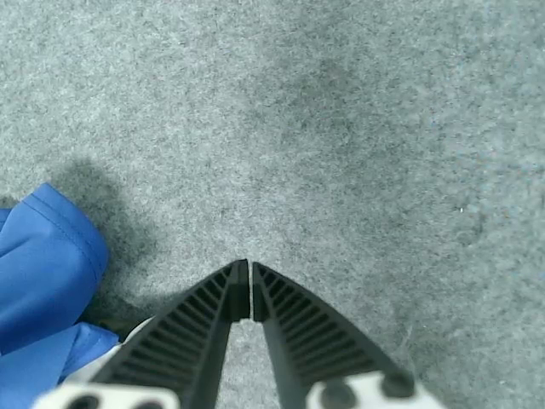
### Is the distance from the camera to the blue shirt near x=43, y=285 greater than the distance to the spot at x=335, y=149?
no

### Work out how far the spot at x=37, y=217 is from the camera's viewpoint. A rough figure will do. Don't use digits.
twenty-three centimetres

### If I'm looking through this camera, how far away is the spot at x=310, y=237? A rough figure will do. Don't use digits.
twenty-six centimetres

### What distance is there between the spot at x=180, y=106 and the blue shirt near x=43, y=285? A rough figure will do. Don't use digits.
fourteen centimetres

### In this picture, how far from the camera is the spot at x=450, y=151? A rough figure will do. Don't use digits.
twenty-five centimetres

### How far off is the spot at x=180, y=106 from whoever took this picture? A rough figure will do. Don't use digits.
twenty-seven centimetres

### Tell me how far into the scene the spot at x=359, y=259 sits, measured from the camera. A rough figure will do. Don't use digits.
twenty-five centimetres

